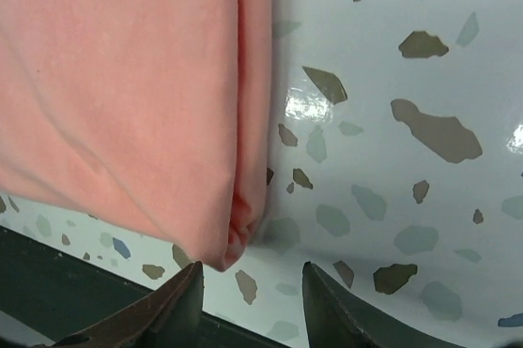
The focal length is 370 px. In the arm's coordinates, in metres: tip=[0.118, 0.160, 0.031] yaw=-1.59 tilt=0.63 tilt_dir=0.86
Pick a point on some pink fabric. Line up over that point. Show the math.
Pink fabric: pixel (117, 108)
Going straight down, the gripper lands at: (278, 242)
Error right in the image: about -0.063 m
Error up in the image: about 0.057 m
Image right, in the arm's axes = (cos(yaw), sin(yaw)) = (cos(-1.59), sin(-1.59)) = (-0.019, -1.000)
Image up, in the arm's axes = (-sin(yaw), cos(yaw)) = (1.000, -0.019)
Move = error right * image right + error up * image up = -0.063 * (-0.019, -1.000) + 0.057 * (1.000, -0.019) = (0.058, 0.062) m
Target = tip + move = (0.118, 0.160) + (0.058, 0.062) = (0.176, 0.222) m
Distance to move = sqrt(0.058^2 + 0.062^2) = 0.085 m
Lined up before the move (within 0.02 m)? 0.085 >= 0.02, so no
